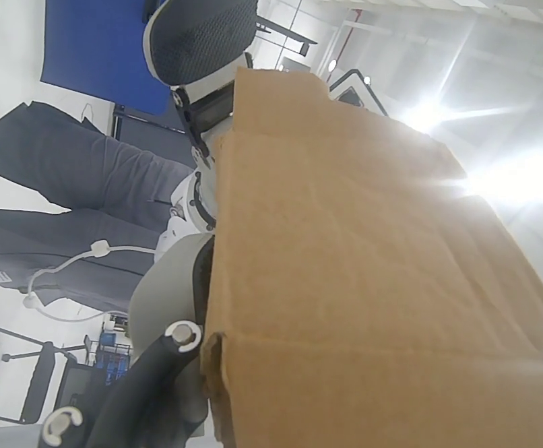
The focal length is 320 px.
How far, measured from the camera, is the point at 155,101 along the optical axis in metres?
0.572

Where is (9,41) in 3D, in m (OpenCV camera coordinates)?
(-0.288, -0.205, 0.331)

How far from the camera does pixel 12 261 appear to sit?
62.9 cm

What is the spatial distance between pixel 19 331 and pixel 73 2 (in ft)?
8.106

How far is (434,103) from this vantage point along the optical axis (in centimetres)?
587.5

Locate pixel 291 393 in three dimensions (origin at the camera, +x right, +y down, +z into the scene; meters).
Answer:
(0.004, 0.033, 0.061)

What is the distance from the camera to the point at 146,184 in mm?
800

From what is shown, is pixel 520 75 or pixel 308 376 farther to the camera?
pixel 520 75

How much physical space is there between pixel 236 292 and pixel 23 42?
478 mm

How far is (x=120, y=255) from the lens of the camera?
68.4cm

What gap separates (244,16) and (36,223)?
2.422ft

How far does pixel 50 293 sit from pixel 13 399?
225.9cm

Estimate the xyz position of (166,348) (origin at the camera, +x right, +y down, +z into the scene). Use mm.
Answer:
(-26, 31, 76)

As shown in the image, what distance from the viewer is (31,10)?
1.217 ft

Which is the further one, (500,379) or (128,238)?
(128,238)

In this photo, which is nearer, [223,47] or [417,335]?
[417,335]

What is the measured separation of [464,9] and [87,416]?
726.0cm

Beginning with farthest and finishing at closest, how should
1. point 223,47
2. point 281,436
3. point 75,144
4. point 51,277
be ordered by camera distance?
point 75,144 > point 51,277 > point 223,47 > point 281,436

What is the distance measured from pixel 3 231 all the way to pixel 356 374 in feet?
2.768

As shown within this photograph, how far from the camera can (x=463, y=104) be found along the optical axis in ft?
18.278

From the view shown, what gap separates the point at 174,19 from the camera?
142mm

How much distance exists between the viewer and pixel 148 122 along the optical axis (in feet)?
12.747

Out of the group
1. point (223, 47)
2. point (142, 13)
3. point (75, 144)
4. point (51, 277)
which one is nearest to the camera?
point (223, 47)
